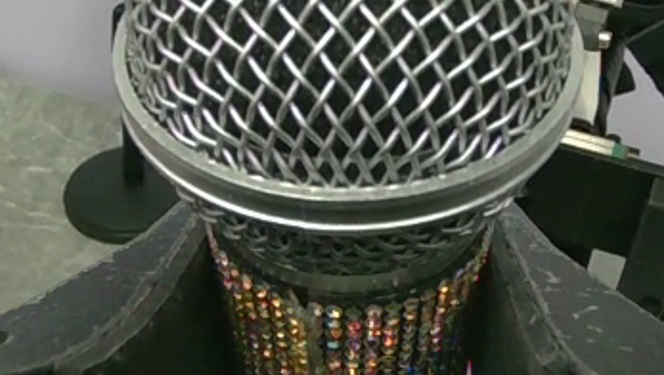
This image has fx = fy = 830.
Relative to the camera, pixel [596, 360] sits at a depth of 2.8 in.
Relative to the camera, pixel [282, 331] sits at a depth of 4.4 in.
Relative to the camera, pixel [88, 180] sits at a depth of 28.9 in.
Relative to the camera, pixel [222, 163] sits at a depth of 3.4 in.
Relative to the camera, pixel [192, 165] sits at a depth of 3.4 in.
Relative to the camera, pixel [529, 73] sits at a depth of 3.3 in.
